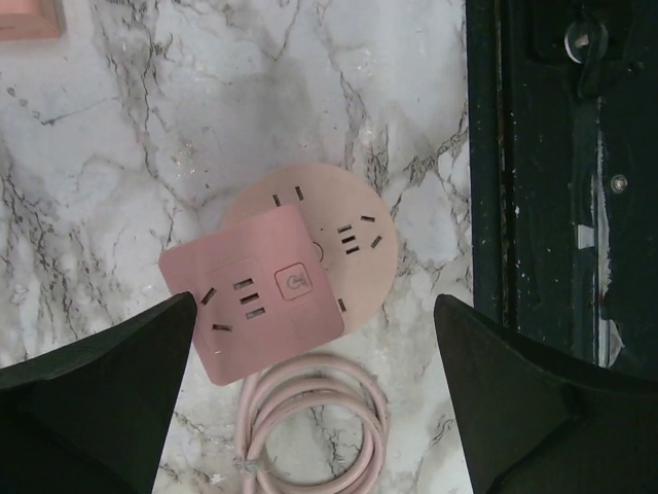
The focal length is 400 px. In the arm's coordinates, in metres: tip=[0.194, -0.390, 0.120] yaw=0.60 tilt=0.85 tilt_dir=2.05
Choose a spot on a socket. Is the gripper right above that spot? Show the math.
Socket: pixel (268, 289)
Going straight down, the gripper lands at: (310, 297)
Offset right in the image: about -0.017 m
Offset up in the image: about 0.003 m
Image right, in the arm's axes = (cos(yaw), sin(yaw)) = (cos(0.60), sin(0.60)) = (0.825, 0.565)
Image up, in the arm's axes = (-sin(yaw), cos(yaw)) = (-0.565, 0.825)
Move = offset right * image right + offset up * image up = -0.017 * (0.825, 0.565) + 0.003 * (-0.565, 0.825) = (-0.016, -0.007) m
Target = tip + move = (0.194, -0.390) + (-0.016, -0.007) = (0.178, -0.397) m
Distance to move = sqrt((-0.016)^2 + (-0.007)^2) = 0.017 m
Lined up (within 0.02 m)? 0.017 < 0.02, so yes
